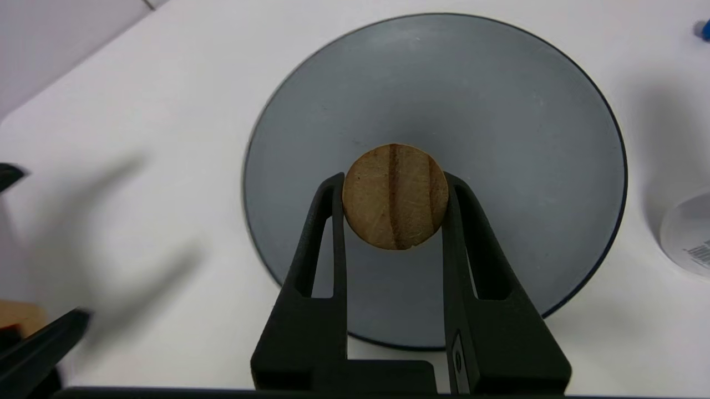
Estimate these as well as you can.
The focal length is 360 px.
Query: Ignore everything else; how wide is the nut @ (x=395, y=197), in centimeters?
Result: about 4 cm
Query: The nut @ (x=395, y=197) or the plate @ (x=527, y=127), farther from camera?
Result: the plate
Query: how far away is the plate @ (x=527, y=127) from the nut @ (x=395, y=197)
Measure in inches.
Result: about 6 in
